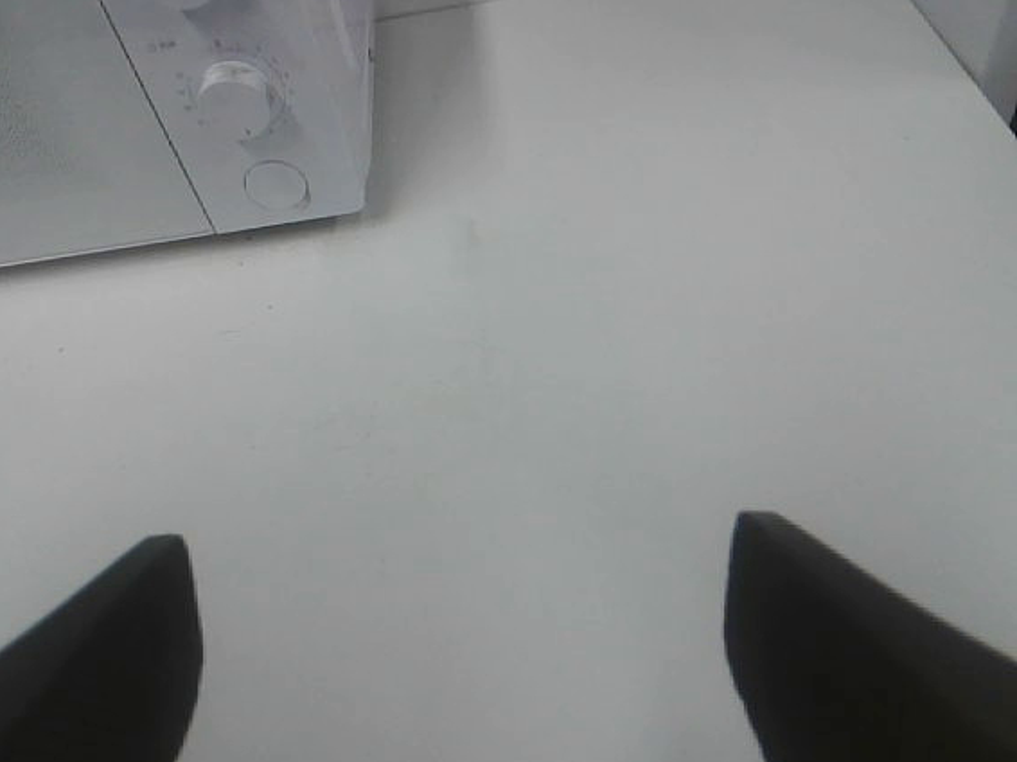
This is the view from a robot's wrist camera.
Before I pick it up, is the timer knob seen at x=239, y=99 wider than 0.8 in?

yes

